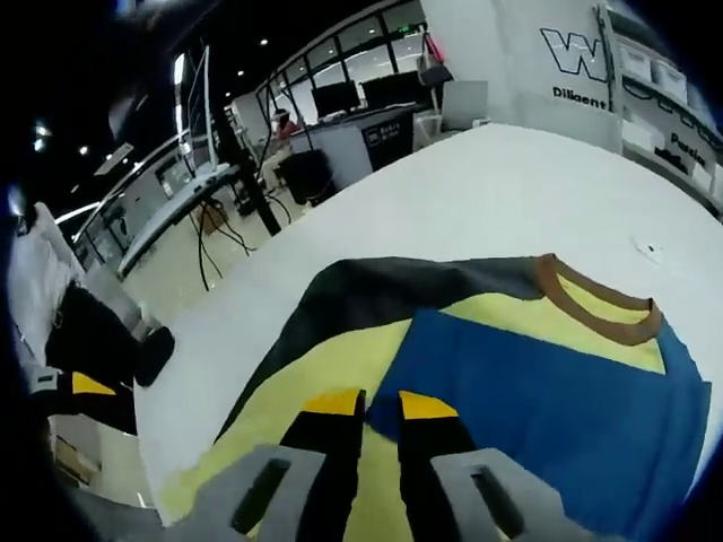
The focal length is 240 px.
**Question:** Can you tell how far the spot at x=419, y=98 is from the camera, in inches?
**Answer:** 71.3 in, roughly.

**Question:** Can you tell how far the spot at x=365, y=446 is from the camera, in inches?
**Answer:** 4.5 in, roughly.

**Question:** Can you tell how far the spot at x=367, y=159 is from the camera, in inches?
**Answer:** 68.5 in, roughly.

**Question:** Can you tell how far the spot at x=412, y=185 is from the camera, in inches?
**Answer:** 13.7 in, roughly.

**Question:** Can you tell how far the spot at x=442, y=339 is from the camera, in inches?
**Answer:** 5.8 in, roughly.

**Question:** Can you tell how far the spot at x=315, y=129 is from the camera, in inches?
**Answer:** 71.8 in, roughly.

